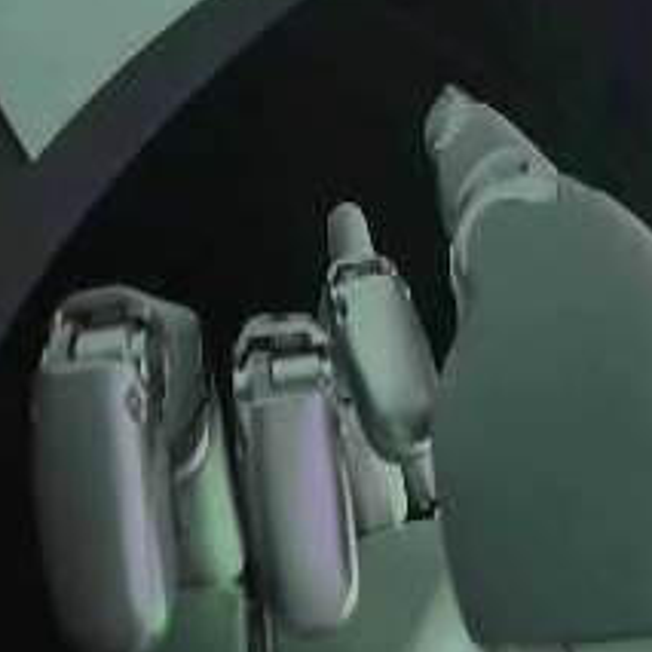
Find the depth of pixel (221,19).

0.299 m

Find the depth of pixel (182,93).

0.312 m

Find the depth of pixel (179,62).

0.288 m

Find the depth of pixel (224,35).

0.311 m

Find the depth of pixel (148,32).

0.218 m

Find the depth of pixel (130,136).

0.288 m

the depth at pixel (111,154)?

0.283 m

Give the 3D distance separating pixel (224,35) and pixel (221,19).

0.013 m

